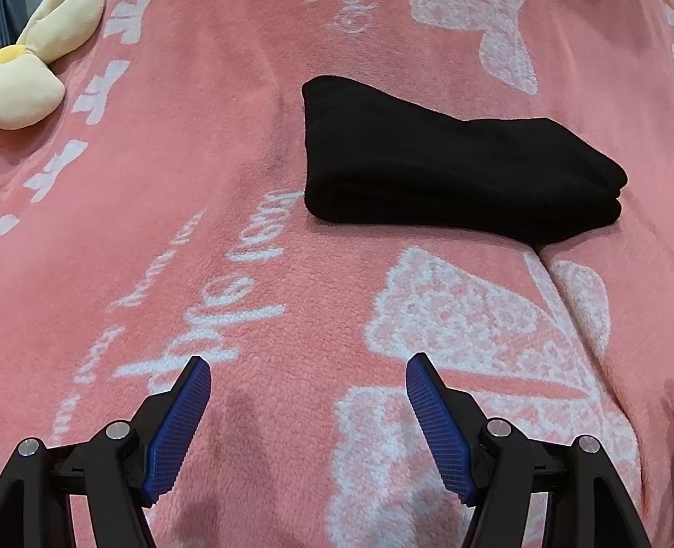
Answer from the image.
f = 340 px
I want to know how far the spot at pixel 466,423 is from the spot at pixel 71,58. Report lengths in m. Approx. 0.688m.
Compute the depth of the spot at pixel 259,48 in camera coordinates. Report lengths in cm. Approx. 34.8cm.
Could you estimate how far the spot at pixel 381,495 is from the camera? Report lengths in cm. Approx. 10.3cm.
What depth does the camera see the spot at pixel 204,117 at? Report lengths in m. Approx. 0.331m.
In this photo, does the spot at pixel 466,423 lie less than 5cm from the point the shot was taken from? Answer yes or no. No.
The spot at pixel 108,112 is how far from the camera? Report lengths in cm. Approx. 34.5cm.
